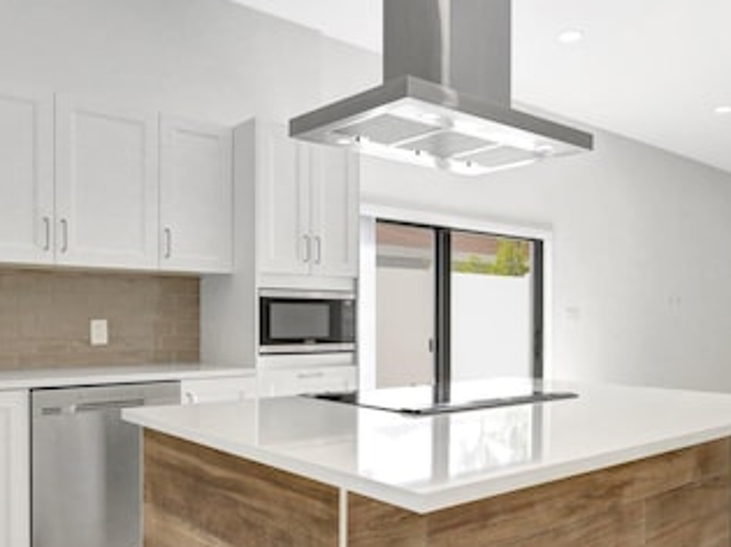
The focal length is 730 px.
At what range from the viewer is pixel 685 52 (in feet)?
15.7

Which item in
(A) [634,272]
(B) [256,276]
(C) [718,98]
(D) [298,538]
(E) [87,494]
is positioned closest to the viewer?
(D) [298,538]

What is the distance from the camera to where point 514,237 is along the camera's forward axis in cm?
594

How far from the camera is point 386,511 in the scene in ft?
4.77

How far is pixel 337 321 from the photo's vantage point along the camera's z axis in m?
3.91

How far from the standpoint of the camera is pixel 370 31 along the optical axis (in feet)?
14.8

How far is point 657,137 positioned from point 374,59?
3.45 m

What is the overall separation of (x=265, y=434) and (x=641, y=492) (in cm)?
115

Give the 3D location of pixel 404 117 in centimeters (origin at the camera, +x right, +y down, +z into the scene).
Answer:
(12, -44, 210)

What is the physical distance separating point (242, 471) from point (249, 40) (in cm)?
310

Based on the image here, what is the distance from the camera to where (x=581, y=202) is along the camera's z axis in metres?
6.46

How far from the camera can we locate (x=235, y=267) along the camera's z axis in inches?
149

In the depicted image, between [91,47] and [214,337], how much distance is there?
1523mm

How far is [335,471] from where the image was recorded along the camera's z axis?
1281mm

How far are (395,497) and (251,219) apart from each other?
267 cm

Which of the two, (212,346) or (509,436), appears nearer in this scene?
(509,436)

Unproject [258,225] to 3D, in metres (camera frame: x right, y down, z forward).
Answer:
(-0.51, -0.22, 3.67)

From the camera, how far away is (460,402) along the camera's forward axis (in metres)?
2.21

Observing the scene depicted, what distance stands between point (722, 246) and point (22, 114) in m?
7.56

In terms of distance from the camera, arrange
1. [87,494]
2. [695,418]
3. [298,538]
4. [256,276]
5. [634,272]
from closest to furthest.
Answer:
[298,538] → [695,418] → [87,494] → [256,276] → [634,272]

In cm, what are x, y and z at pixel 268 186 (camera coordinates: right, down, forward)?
(-47, -42, 371)

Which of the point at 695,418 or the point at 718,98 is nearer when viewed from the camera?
the point at 695,418

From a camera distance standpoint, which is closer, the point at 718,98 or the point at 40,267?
the point at 40,267
